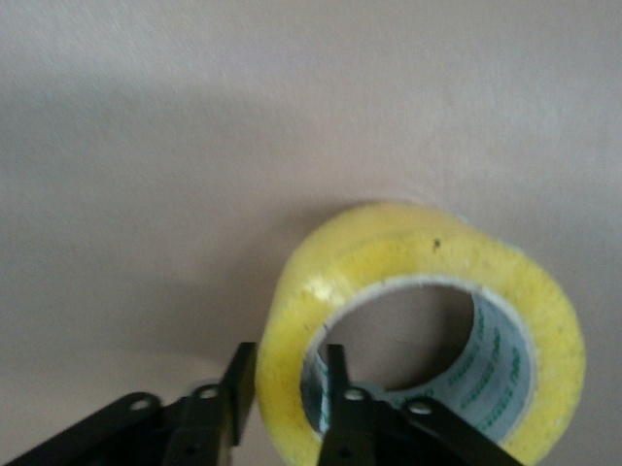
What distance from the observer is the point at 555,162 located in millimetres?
143

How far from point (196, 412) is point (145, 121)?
103 millimetres

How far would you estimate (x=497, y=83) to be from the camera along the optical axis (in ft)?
0.445

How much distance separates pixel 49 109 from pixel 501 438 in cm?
20.2

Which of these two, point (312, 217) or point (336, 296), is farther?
point (312, 217)

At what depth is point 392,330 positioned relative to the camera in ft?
0.527

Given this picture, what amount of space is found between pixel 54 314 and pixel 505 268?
0.175 m

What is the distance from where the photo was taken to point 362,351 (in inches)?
6.43

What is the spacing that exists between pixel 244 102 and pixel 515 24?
0.099 meters

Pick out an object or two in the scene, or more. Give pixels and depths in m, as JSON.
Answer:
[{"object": "tape", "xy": [428, 340], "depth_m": 0.162}]

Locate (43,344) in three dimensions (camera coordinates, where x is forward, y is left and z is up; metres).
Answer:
(0.163, 0.118, -0.047)

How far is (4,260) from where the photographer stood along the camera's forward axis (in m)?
0.153

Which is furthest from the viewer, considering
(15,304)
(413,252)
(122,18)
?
(15,304)

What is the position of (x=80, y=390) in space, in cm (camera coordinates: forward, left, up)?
(16.9, 10.6, -6.9)

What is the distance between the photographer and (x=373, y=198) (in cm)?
14.7

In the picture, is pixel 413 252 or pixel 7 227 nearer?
pixel 413 252

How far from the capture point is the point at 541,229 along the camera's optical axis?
15.0 centimetres

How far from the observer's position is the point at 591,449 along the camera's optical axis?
0.577 feet
